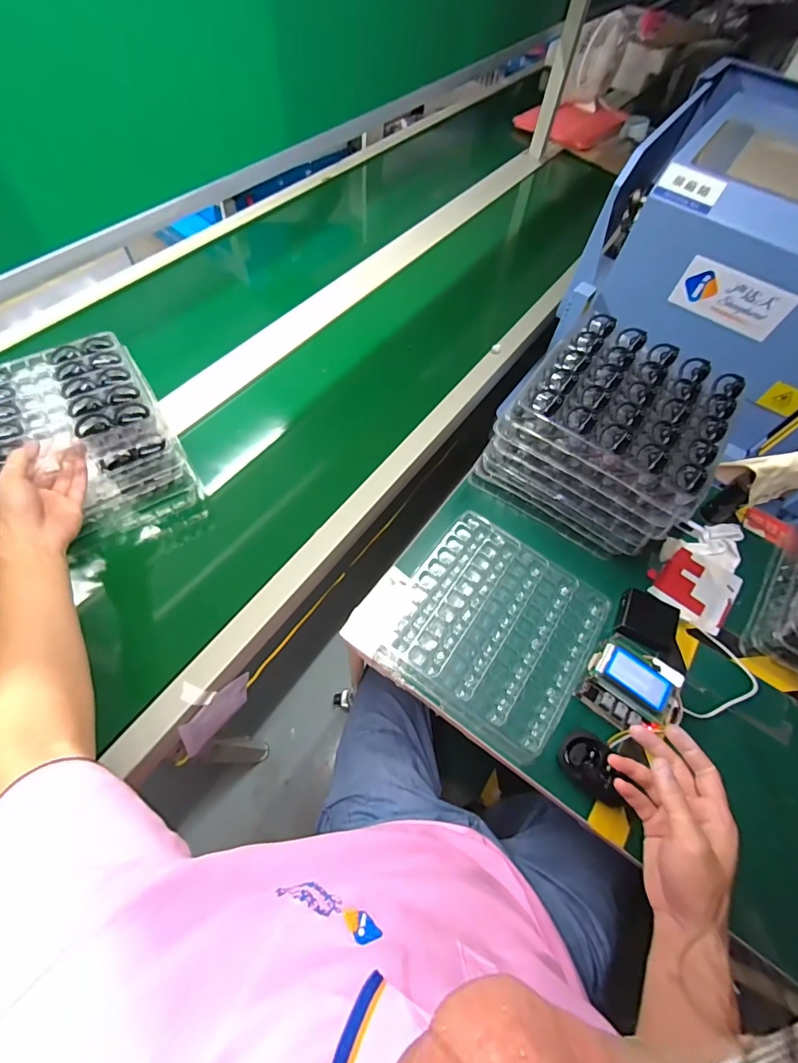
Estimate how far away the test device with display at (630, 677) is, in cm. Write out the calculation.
Edges: (589, 660), (678, 720)
Actual size ≈ 14.0 cm
Apparent size = √((678 - 589)² + (720 - 660)²) = 107 px
Focal length ≈ 430 px
Distance = focal length · actual size / apparent size = 430 · 14.0 / 107 = 56.3 cm
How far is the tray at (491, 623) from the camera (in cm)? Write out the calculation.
Edges: (410, 578), (577, 688)
Actual size ≈ 28.2 cm
Apparent size = √((577 - 410)² + (688 - 578)²) = 200 px
Distance = focal length · actual size / apparent size = 430 · 28.2 / 200 = 60.6 cm
